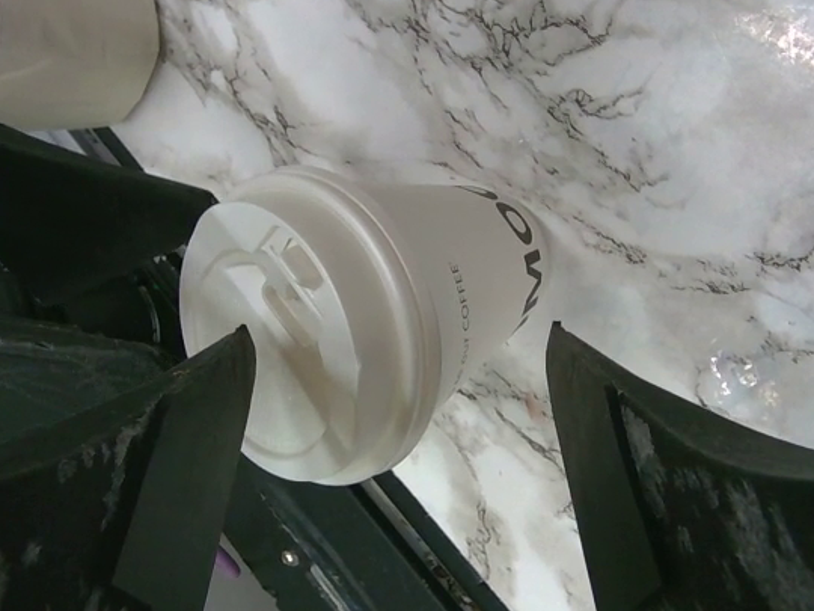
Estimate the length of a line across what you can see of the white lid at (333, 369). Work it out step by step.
Actual span ≈ 8.3 cm
Opposite edges: (235, 192), (388, 467)
Span in the image = sqrt((388 - 235)^2 + (467 - 192)^2) = 315 px
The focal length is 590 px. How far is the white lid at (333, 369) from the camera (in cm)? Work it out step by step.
Distance = focal length * actual span / span in the image = 590 * 8.3 / 315 = 15.5 cm
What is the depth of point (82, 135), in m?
0.409
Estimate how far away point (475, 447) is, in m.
0.279
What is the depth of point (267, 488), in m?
0.367
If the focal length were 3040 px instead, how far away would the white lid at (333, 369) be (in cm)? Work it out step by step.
Distance = focal length * actual span / span in the image = 3040 * 8.3 / 315 = 80.1 cm
